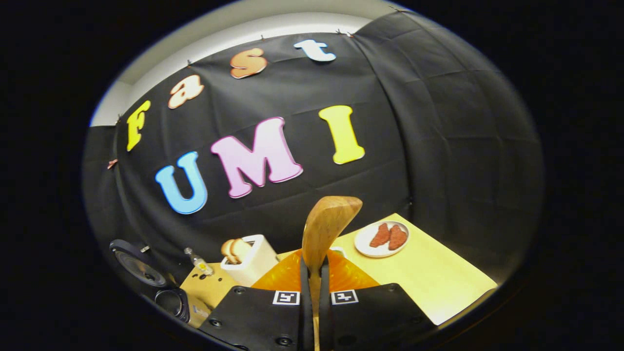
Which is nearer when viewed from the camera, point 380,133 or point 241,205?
point 241,205

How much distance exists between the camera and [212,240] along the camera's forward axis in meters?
0.663

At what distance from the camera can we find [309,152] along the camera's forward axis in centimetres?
71.2

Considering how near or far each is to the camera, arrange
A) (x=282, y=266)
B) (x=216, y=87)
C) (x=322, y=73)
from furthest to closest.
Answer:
(x=322, y=73), (x=216, y=87), (x=282, y=266)

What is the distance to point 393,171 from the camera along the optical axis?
821mm

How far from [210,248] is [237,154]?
623 millimetres

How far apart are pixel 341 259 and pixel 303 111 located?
0.729 m

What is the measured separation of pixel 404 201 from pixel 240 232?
3.219ft

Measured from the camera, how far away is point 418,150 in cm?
72.6

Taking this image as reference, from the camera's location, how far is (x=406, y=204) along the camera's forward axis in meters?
0.879

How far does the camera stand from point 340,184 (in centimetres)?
76.1

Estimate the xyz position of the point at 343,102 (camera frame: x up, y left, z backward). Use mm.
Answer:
(464, -156, -719)

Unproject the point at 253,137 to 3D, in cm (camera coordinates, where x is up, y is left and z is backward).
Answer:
(22.0, 27.3, -65.0)

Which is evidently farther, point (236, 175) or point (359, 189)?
point (359, 189)

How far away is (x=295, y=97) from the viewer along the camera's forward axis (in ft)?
2.186

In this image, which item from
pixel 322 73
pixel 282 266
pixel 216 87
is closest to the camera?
pixel 282 266

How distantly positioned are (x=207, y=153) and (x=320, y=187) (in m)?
0.582

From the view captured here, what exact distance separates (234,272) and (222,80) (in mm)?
985

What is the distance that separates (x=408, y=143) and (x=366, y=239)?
0.646 metres

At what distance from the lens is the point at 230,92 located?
0.588 meters

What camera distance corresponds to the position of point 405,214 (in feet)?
2.920

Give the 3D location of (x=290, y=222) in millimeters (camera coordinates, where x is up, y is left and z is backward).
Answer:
(-235, 115, -736)

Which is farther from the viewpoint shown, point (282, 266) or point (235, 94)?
point (235, 94)
